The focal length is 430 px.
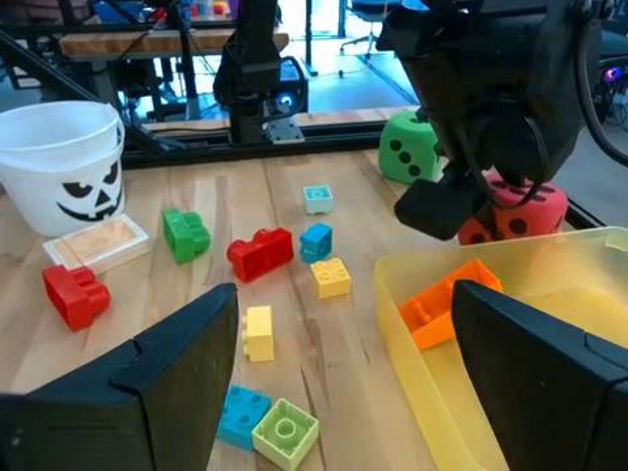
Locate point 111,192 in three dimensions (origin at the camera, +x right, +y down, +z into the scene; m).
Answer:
(-0.240, -0.050, 0.504)

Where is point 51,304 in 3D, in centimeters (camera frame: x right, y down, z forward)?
(-24.9, 6.5, 40.2)

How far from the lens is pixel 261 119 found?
648mm

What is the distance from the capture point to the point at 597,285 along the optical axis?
1.374ft

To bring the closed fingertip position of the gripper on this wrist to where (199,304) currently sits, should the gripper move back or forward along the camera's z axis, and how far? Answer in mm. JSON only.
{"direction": "back", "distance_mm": 18}

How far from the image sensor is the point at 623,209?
7.463ft

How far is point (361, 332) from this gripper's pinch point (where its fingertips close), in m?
0.28

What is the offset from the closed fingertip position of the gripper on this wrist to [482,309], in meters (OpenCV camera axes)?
(0.025, -0.002, -0.019)

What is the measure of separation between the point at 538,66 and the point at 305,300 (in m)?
0.27

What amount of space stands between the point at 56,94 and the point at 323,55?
176.57 inches

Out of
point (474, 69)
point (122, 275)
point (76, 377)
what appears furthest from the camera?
point (122, 275)

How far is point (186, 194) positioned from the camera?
575mm

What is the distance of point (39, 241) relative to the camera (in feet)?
1.59

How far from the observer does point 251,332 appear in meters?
0.34

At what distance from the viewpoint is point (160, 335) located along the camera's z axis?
2.98 inches

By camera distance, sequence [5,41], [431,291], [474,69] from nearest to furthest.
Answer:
[474,69], [431,291], [5,41]

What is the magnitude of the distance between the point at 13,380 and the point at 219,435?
180 millimetres

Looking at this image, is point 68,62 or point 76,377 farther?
point 68,62

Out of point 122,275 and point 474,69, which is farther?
point 122,275

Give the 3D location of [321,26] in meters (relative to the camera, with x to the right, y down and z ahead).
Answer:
(0.079, -2.331, 4.732)

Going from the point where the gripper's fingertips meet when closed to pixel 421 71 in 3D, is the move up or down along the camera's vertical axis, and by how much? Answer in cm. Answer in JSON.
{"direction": "up", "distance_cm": 13.3}

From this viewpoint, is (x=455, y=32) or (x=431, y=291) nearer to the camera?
(x=455, y=32)

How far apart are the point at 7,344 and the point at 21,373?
0.04 meters

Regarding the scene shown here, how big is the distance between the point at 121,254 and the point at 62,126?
0.664ft

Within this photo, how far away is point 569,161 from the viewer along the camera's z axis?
9.060ft

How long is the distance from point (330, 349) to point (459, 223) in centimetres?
15.3

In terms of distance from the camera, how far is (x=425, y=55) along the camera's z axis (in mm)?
286
